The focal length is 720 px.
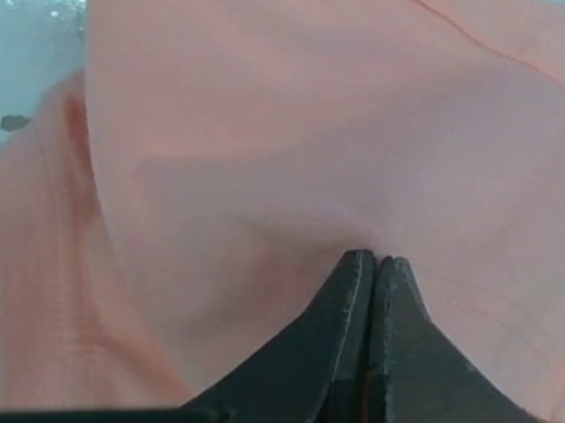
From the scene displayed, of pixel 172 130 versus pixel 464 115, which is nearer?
pixel 172 130

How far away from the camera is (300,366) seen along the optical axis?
9.2 cm

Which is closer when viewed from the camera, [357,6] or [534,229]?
[357,6]

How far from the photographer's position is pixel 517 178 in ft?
0.82

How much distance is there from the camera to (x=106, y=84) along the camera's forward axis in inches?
8.38

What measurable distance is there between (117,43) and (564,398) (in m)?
0.20

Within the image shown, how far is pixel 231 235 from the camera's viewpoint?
0.22 m

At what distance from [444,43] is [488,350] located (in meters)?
0.11

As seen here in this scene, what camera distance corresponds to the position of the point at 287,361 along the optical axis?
9.3 cm

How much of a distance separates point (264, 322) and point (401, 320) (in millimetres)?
120

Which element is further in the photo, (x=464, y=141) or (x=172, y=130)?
(x=464, y=141)

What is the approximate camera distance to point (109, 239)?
0.776 ft

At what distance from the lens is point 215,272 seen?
22.1 centimetres

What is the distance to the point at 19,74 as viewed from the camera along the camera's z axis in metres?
0.24

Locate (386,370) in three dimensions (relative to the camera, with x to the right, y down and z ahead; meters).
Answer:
(0.013, 0.019, 0.088)

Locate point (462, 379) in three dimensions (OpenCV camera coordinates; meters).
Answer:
(0.021, 0.020, 0.084)

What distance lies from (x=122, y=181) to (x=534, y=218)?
14.2 cm

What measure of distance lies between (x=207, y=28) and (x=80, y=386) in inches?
4.59

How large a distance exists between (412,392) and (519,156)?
0.19 m

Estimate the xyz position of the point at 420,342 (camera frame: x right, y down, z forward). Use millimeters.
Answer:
(19, 18, 97)

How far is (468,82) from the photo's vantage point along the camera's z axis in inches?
9.67
